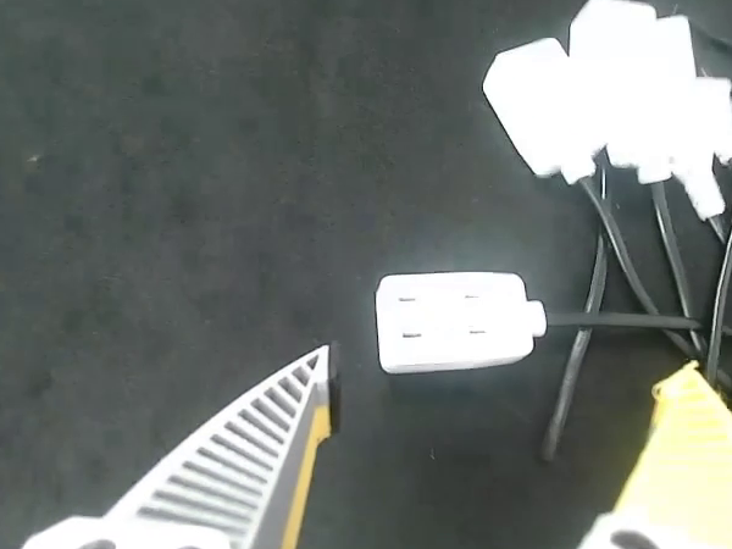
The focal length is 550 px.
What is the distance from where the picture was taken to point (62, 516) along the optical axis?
0.17 meters

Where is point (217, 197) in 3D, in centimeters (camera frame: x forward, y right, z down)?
(19.1, -5.1, -2.7)

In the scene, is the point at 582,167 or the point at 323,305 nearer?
the point at 323,305

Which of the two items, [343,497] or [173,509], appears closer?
[173,509]

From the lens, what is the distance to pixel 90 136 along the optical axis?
0.19 m

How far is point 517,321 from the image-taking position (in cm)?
17.3

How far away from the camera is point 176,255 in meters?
0.18

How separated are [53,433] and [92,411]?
0.041ft

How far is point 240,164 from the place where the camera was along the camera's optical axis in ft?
0.64

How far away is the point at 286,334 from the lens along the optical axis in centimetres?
18.3

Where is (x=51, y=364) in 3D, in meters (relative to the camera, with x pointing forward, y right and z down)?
(0.173, -0.098, 0.028)

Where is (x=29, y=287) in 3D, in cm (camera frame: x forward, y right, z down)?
(17.7, -10.7, 0.4)

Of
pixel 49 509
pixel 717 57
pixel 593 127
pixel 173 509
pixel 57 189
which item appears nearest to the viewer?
pixel 173 509

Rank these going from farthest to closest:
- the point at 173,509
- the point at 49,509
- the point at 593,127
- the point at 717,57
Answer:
1. the point at 717,57
2. the point at 593,127
3. the point at 49,509
4. the point at 173,509

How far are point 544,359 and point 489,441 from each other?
1.33 inches

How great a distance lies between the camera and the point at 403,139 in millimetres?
204

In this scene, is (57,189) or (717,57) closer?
(57,189)

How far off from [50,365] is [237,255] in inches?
2.60

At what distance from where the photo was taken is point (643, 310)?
0.656 ft

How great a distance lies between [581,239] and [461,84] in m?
0.07

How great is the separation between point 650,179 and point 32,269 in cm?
21.9

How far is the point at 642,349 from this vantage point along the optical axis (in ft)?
0.64

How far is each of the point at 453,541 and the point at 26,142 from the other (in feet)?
0.63
